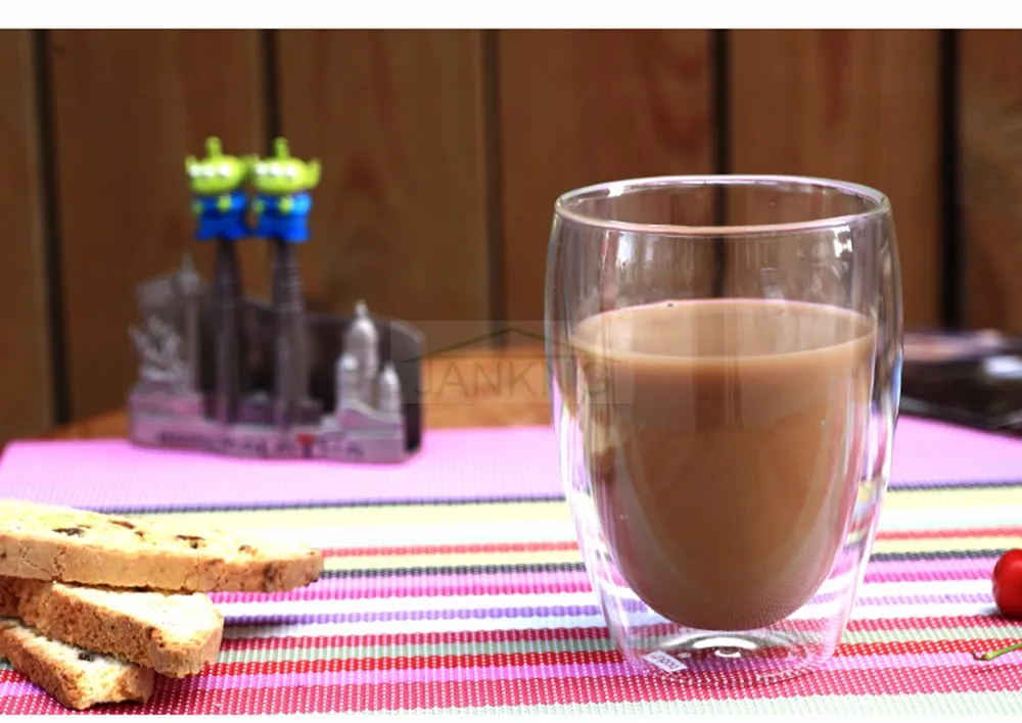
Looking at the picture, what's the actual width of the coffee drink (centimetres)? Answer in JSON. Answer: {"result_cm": 6.7}
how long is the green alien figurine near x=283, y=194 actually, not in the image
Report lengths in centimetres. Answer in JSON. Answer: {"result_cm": 3.4}
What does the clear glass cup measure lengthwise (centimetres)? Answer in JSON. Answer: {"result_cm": 12.3}
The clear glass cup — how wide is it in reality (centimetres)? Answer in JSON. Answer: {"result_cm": 8.3}
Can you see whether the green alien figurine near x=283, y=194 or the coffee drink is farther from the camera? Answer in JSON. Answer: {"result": "green alien figurine"}
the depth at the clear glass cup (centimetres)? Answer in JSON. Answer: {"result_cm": 53.2}
